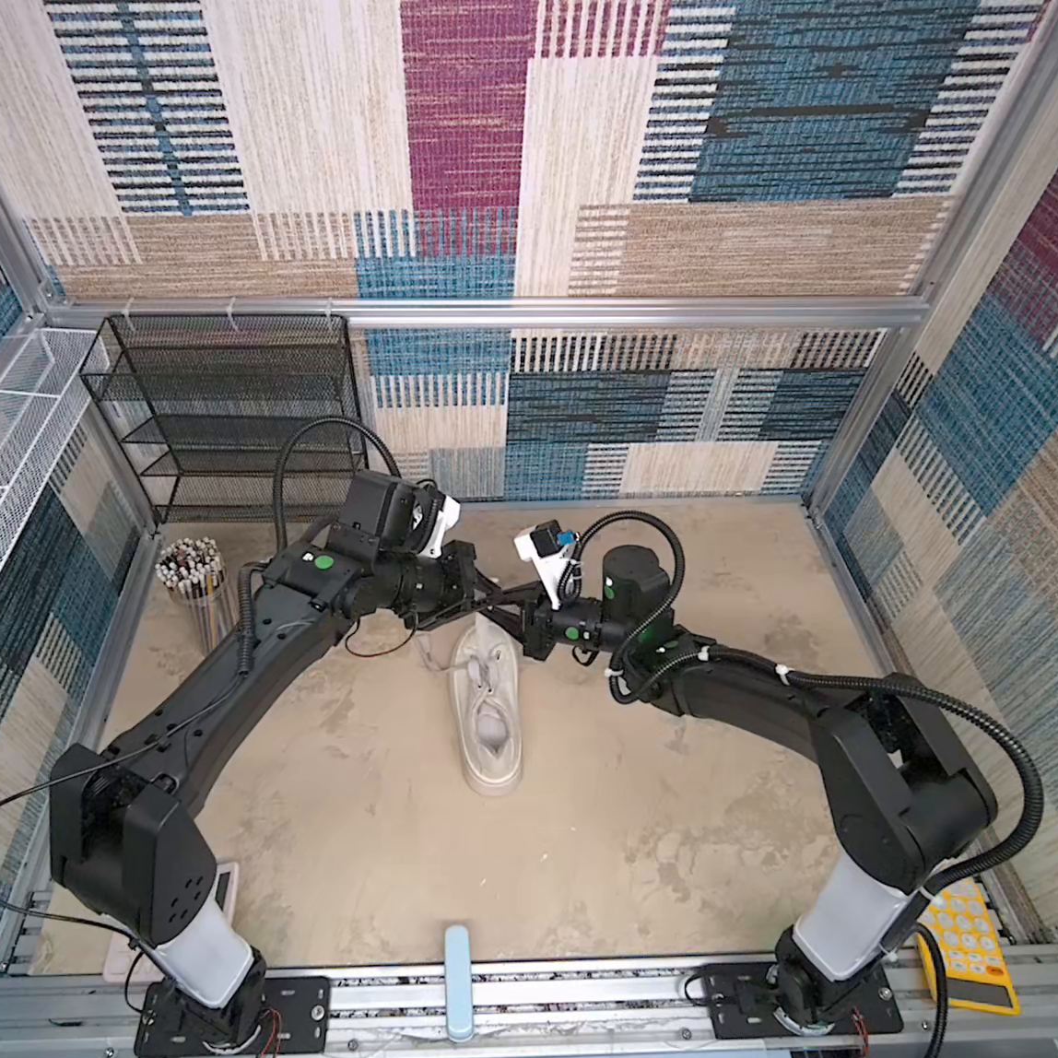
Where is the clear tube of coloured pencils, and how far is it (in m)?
(183, 565), 0.906 m
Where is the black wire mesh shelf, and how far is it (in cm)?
(206, 411), 109.9 cm
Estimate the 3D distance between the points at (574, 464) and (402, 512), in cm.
64.5
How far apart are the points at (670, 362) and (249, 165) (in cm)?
63.5
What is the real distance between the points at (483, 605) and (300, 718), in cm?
38.4
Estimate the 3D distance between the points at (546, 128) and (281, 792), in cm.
86.2
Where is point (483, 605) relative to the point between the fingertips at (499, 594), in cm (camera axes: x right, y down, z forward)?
-2.0, 1.0, -4.2
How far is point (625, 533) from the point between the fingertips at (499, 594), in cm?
15.2
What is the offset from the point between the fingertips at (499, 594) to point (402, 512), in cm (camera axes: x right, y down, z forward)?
-9.7, -7.9, -14.5
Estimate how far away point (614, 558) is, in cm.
72.7
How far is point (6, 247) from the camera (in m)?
0.861
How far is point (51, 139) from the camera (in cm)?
79.5
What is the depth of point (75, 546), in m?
1.045
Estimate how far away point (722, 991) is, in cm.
75.5
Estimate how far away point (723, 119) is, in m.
0.791
